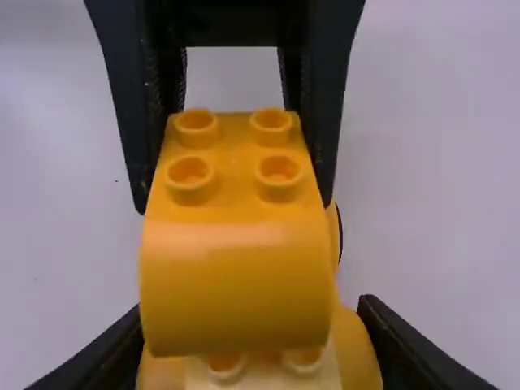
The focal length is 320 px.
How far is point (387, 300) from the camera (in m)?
0.116
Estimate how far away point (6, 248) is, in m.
0.129
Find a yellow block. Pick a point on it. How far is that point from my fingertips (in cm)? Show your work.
Where the fingertips would meet: at (263, 315), depth ≈ 9.5 cm
Yellow block: at (236, 268), depth ≈ 5.3 cm
Ahead = object depth - fingertip depth = 5.3 - 9.5 = -4.2 cm
Right of the fingertips ≈ -0.5 cm
Down from the fingertips ≈ -2.3 cm
Straight-line distance = √(ahead² + right² + down²) = √((-4.2)² + (-0.5)² + (-2.3)²) = 4.8 cm
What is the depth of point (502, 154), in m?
0.170
